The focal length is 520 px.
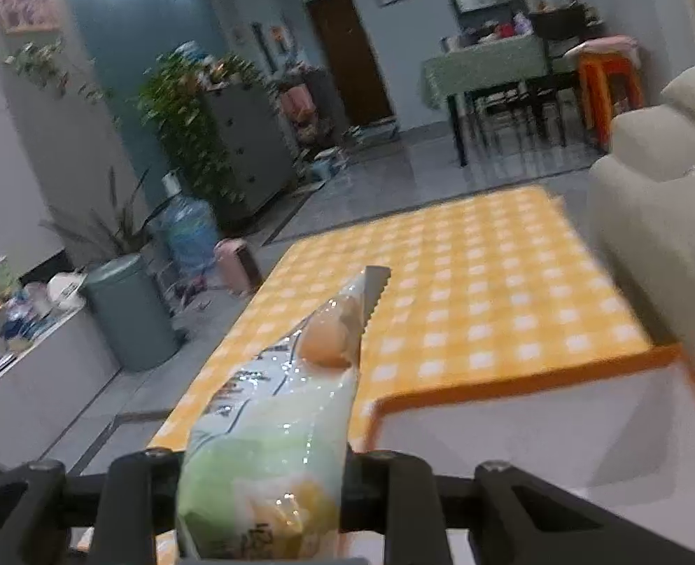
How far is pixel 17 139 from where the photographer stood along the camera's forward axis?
184.6 centimetres

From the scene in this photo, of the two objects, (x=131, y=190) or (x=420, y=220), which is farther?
(x=131, y=190)

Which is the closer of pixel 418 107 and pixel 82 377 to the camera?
pixel 82 377

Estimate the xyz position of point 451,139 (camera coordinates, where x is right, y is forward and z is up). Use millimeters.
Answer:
(885, 4234, 1188)

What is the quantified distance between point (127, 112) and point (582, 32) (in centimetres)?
271.8

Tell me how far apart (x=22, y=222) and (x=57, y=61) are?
3.066 ft

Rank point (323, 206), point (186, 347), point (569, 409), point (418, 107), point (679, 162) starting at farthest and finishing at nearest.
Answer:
point (418, 107), point (323, 206), point (186, 347), point (679, 162), point (569, 409)

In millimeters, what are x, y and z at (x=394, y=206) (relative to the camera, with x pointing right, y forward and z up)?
(270, 2958, 428)

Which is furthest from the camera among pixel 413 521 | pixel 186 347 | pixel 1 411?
pixel 186 347

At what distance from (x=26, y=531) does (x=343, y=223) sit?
9.399 feet

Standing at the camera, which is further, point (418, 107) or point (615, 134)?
point (418, 107)

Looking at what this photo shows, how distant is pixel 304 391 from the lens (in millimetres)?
102

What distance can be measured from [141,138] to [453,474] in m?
2.839

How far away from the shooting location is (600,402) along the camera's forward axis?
306 millimetres

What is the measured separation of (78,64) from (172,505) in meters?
2.846

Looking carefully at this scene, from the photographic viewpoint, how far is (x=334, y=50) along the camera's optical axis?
5083 mm

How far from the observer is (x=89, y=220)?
219.9 centimetres

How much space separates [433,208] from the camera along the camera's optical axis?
111.7cm

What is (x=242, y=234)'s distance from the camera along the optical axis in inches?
129.00

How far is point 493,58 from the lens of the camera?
296.3cm

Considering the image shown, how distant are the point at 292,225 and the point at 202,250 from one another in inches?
27.78

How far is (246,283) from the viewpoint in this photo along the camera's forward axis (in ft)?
7.228

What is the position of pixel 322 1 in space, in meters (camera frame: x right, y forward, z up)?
(-0.177, 4.868, 2.894)
